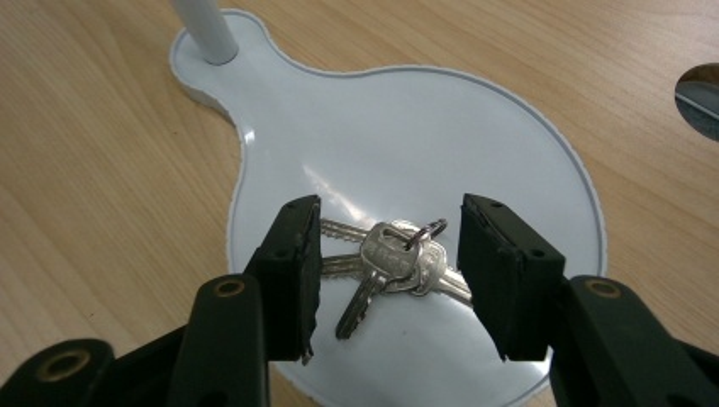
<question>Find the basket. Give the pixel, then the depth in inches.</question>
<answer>I can't spot any basket.</answer>
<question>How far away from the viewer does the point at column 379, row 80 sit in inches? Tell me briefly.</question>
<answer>Depth: 7.7 inches.</answer>
